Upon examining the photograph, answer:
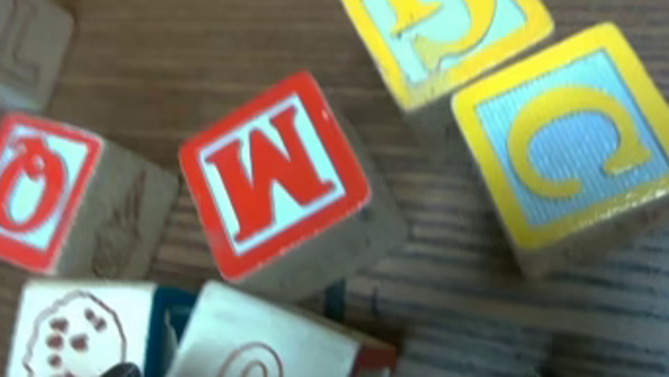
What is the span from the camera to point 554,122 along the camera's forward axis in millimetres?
102

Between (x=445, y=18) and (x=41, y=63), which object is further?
(x=41, y=63)

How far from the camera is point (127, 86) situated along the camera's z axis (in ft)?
0.561

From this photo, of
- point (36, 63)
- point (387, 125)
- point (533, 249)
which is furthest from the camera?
point (36, 63)

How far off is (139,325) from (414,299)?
0.178 feet

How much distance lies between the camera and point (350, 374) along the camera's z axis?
10.2cm

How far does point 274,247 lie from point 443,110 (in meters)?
0.039

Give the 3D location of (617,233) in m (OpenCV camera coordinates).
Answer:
(0.048, 0.008, 0.108)

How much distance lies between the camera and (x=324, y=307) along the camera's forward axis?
0.137m

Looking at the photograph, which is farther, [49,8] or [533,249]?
[49,8]

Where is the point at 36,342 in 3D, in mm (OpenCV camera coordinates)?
(-57, 30, 121)

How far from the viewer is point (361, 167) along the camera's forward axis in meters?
0.110

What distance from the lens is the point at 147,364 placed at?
11.3cm

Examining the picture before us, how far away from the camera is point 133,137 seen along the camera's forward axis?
0.543 feet

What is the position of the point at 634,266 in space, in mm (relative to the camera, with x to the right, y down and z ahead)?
(57, 15, 120)

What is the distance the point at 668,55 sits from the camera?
0.421ft

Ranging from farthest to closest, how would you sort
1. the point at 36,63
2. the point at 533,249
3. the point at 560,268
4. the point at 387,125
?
1. the point at 36,63
2. the point at 387,125
3. the point at 560,268
4. the point at 533,249

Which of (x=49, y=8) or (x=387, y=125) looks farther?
(x=49, y=8)

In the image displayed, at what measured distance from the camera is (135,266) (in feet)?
0.484

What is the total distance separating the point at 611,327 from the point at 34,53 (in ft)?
0.512

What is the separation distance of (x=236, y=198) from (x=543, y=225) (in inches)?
2.08

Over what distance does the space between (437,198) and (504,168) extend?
3.4 cm

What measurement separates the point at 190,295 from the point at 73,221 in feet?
0.092
